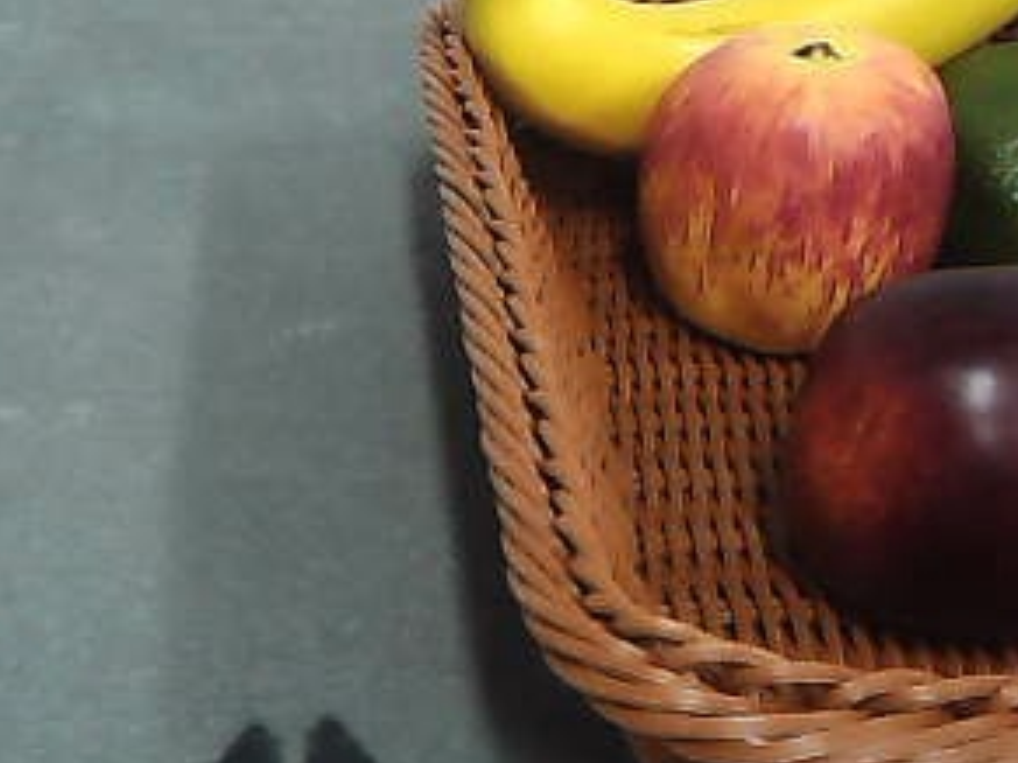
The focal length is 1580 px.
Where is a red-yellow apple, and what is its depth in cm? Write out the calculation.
Location: (795, 190)
Edges: (795, 26), (795, 351)
Span in the image = 351 - 26 = 325 px
True span ~ 7.4 cm
Distance = focal length * true span / span in the image = 1580 * 7.4 / 325 = 36.0 cm
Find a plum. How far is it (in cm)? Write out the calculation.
Location: (974, 446)
Edges: (970, 267), (970, 638)
Span in the image = 638 - 267 = 371 px
True span ~ 6.6 cm
Distance = focal length * true span / span in the image = 1580 * 6.6 / 371 = 28.1 cm
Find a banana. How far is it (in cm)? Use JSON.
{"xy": [585, 61], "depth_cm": 38.9}
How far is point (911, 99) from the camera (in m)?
0.346
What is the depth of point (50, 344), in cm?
39.6
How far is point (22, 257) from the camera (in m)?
0.436
